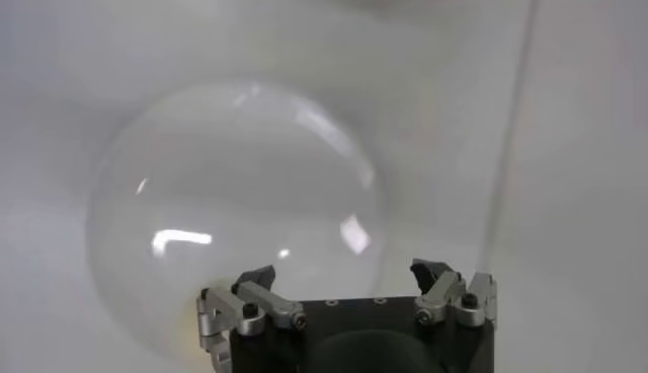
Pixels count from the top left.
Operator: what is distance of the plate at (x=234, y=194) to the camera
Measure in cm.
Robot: About 38.4 centimetres from the camera.
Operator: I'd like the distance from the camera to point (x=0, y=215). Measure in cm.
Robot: It's 32.8 centimetres away.
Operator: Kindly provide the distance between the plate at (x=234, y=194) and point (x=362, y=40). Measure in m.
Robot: Around 0.251 metres.
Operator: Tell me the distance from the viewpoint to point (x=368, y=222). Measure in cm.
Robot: 42.0 centimetres or so.
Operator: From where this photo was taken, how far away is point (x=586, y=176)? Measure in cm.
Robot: Roughly 51.2 centimetres from the viewpoint.
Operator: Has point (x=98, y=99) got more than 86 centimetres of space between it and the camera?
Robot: no
